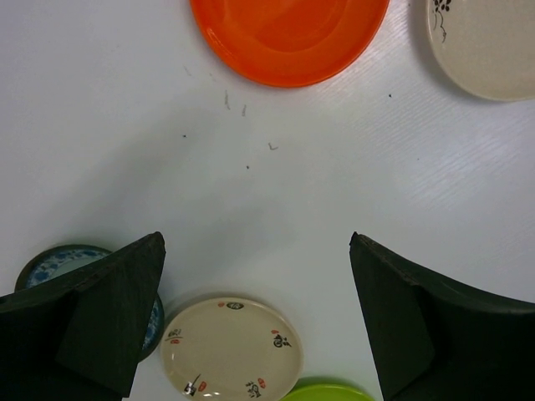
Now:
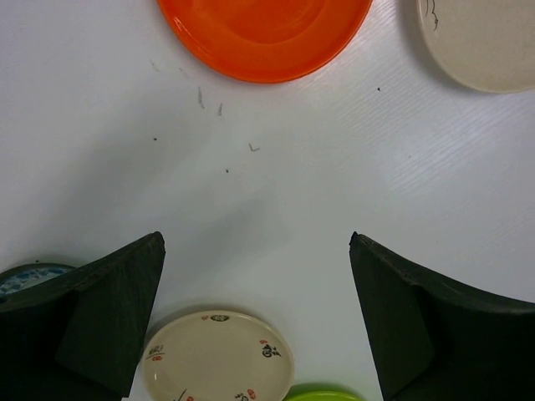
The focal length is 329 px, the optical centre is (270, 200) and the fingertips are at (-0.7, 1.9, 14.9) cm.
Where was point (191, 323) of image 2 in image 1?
[208, 309]
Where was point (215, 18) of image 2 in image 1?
[243, 29]
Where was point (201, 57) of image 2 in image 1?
[230, 63]
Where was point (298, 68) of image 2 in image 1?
[316, 74]
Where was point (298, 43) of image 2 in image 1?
[317, 52]
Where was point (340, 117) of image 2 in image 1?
[353, 120]
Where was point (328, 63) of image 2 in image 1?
[344, 71]
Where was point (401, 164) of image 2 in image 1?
[410, 167]
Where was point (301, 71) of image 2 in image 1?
[319, 77]
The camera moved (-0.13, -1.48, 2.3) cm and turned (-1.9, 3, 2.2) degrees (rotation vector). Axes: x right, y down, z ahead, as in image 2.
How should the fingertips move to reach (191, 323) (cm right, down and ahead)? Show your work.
Same point in image 1: (208, 309)
Lens distortion: small
Without the rotation = (208, 309) rotated by (1.9, -3, -2.2) degrees = (195, 301)
Disparity in y = 301 − 323 = -22 px
Pixels from centre = 301 − 200 = 101 px
Depth = (focal length × move down − pixels from centre × move ahead) ÷ disparity = (329 × (-1.48) − 101 × 2.3) ÷ (-22) = (-486.92 − 232.3) ÷ (-22) = -719.22 ÷ (-22) = 32.7 cm
Right of the camera ≈ -8.0 cm
Down from the camera ≈ 12.3 cm
From the fingertips = (right, down, depth) − fingertips = (-8.0, 12.3, 32.7) − (-0.7, 1.9, 14.9) = (-7.3, 10.4, 17.8) cm
Between the fingers? no
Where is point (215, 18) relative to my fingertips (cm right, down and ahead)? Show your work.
Same point in image 1: (243, 29)
Lens distortion: small
Without the rotation = (243, 29) rotated by (1.9, -3, -2.2) degrees = (218, 15)
Disparity in x = 218 − 215 = 3 px, too small to triangulate
Estimated depth ≈ 23.0 cm
Right of the camera ≈ -3.9 cm
Down from the camera ≈ -12.9 cm
From the fingertips = (right, down, depth) − fingertips = (-3.9, -12.9, 23.0) − (-0.7, 1.9, 14.9) = (-3.2, -14.8, 8.1) cm
Between the fingers? no
